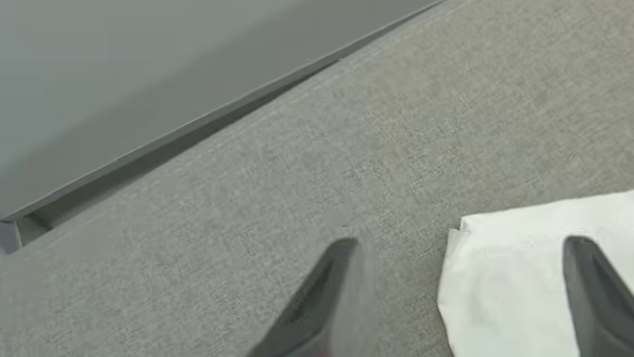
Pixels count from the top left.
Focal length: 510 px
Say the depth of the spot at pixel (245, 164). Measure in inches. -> 10.6 inches.
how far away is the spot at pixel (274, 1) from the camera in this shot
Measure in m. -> 0.471 metres.
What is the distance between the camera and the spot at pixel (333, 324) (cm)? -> 8.5 centimetres.
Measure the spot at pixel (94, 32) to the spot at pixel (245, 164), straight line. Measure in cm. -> 23.9 centimetres.
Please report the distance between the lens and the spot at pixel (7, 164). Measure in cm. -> 55.1 centimetres.
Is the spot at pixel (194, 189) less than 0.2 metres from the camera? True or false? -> False.
